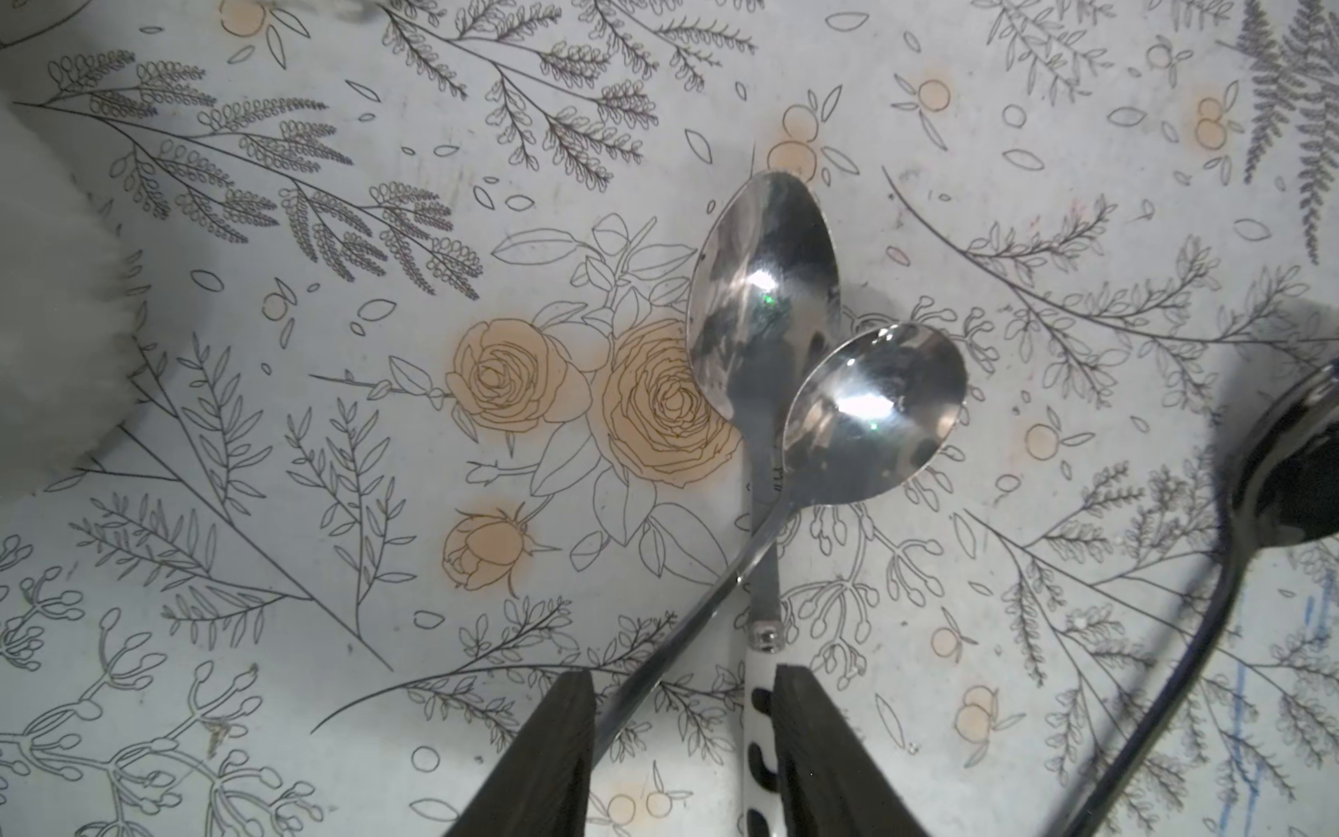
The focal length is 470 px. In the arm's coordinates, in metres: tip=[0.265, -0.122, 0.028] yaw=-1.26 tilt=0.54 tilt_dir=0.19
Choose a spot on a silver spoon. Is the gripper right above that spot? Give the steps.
Silver spoon: pixel (876, 408)
Going straight down, the gripper lands at: (672, 647)
Gap right in the picture ~ 0.042 m
Gap up in the picture ~ 0.054 m
Picture right, in the arm's axes = (cos(yaw), sin(yaw)) = (cos(-1.26), sin(-1.26)) = (0.306, -0.952)
Picture up, in the arm's axes = (-sin(yaw), cos(yaw)) = (0.952, 0.306)
Move = gap right * picture right + gap up * picture up = 0.042 * (0.306, -0.952) + 0.054 * (0.952, 0.306) = (0.064, -0.023) m
New position = tip + move = (0.265, -0.122) + (0.064, -0.023) = (0.329, -0.145) m
Distance to move = sqrt(0.064**2 + (-0.023)**2) = 0.068 m
Lined up (within 0.02 m)? 0.068 >= 0.02, so no
